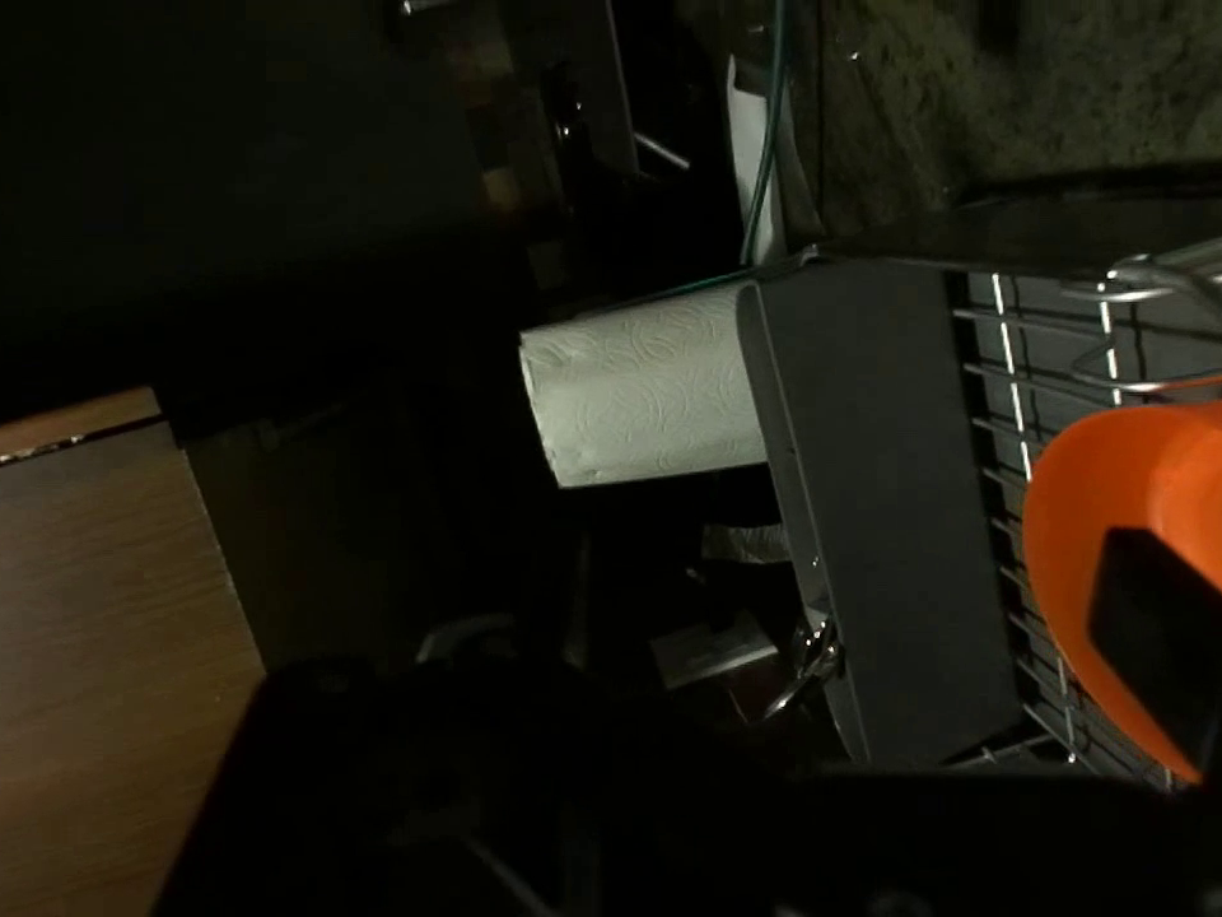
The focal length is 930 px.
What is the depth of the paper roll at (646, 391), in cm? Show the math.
Physical span ≈ 13.2 cm
Endpoints: (634, 306), (659, 477)
Span in pixels = √((659 - 634)² + (477 - 306)²) = 173 px
Distance from the camera = focal length × physical span / span in pixels = 930 × 13.2 / 173 = 71.0 cm
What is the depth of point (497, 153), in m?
1.679
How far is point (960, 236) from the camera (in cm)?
35.3
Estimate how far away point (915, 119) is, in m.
0.592
